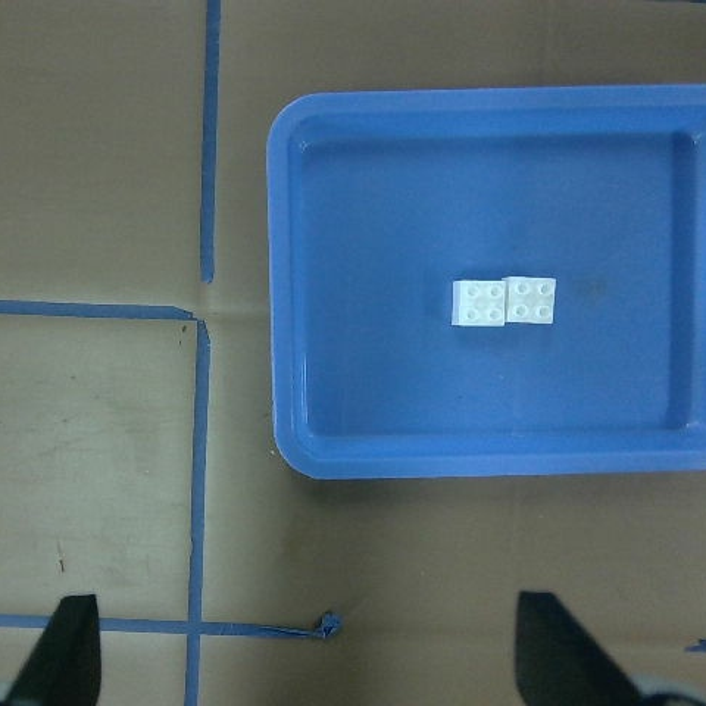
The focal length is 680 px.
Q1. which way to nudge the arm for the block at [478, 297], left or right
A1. right

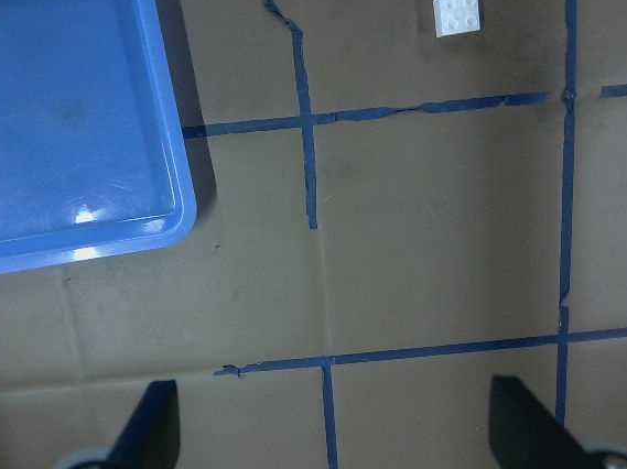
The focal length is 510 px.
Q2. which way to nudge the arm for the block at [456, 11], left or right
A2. right

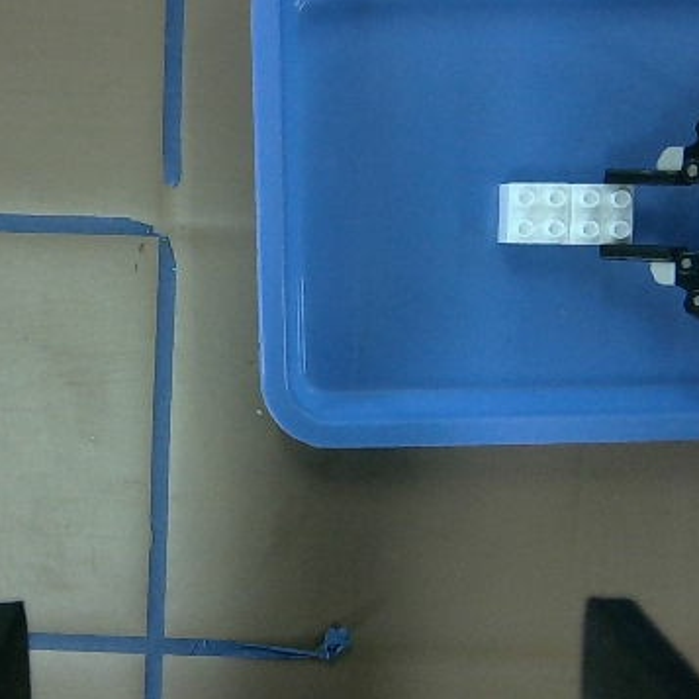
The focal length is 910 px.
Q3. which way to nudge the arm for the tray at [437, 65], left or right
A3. right

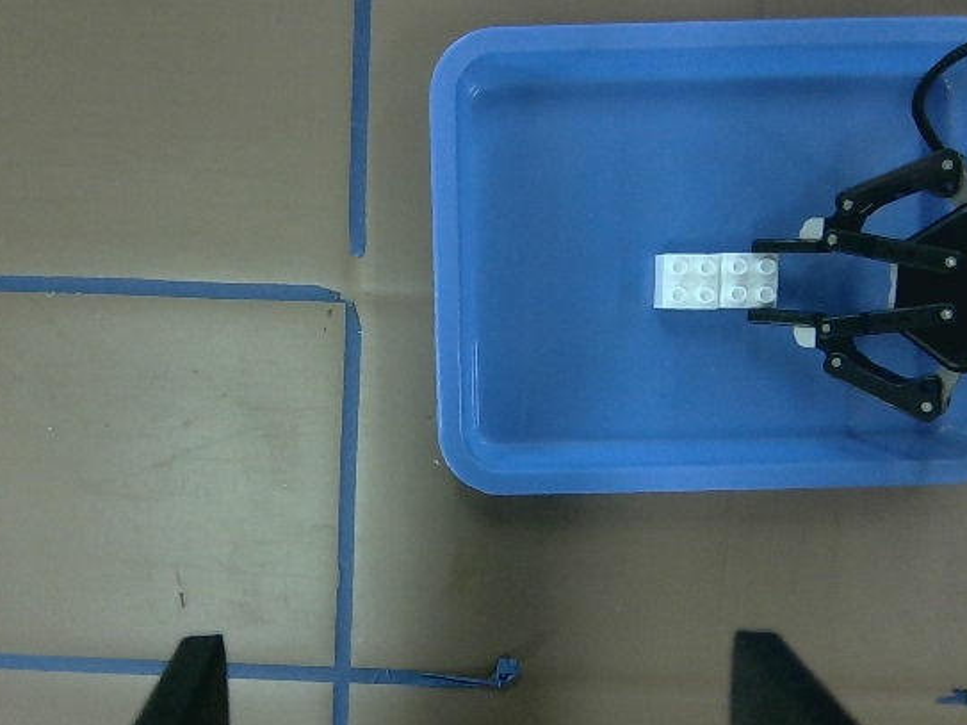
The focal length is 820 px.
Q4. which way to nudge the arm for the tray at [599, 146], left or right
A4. right

